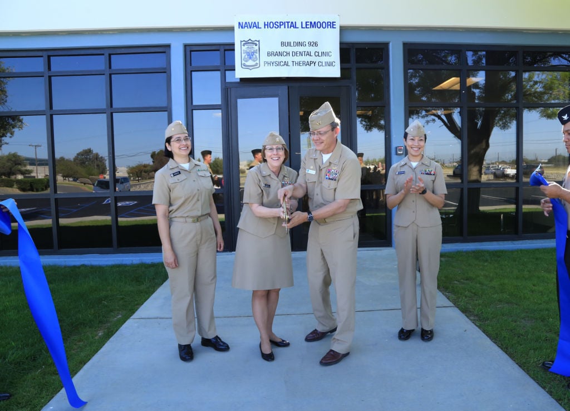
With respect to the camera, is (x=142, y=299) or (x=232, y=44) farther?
(x=232, y=44)

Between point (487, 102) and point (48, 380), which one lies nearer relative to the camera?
point (48, 380)

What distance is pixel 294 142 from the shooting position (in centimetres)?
707

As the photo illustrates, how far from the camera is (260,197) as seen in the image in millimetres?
3434

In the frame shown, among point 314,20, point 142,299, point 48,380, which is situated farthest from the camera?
point 314,20

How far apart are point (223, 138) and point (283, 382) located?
15.3ft

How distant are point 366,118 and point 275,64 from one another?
5.73ft

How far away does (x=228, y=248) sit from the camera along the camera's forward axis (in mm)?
7207

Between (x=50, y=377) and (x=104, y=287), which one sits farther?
(x=104, y=287)

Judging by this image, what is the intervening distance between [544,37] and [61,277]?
8.60 m

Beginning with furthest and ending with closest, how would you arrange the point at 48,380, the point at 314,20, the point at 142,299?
the point at 314,20, the point at 142,299, the point at 48,380

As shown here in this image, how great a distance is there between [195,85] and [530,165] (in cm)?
601

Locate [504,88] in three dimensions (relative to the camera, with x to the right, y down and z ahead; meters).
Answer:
(3.83, -2.04, 7.64)

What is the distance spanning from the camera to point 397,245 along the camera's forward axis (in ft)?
13.0

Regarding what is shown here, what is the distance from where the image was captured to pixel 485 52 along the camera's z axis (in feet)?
24.7

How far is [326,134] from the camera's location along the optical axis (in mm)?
3439

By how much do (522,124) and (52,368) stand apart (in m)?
7.82

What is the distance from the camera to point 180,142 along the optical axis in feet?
11.7

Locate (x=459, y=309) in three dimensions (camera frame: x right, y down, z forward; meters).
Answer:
(1.79, 1.07, 4.50)

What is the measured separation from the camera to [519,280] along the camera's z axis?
17.9 ft

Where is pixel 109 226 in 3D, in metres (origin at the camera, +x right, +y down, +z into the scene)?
(-2.97, 0.35, 7.40)

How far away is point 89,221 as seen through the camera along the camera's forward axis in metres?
7.32

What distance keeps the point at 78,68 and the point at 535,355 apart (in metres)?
7.34
